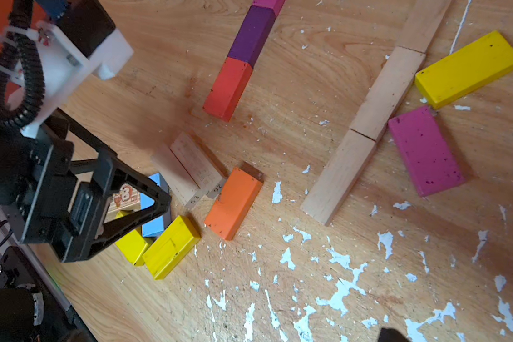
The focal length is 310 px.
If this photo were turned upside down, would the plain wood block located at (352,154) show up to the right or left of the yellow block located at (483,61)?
Right.
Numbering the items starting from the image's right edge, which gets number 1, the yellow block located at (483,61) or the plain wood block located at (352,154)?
The yellow block.
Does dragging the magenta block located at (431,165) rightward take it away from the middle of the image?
Yes.
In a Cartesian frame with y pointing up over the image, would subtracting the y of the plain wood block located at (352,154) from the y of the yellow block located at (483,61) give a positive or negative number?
Positive.
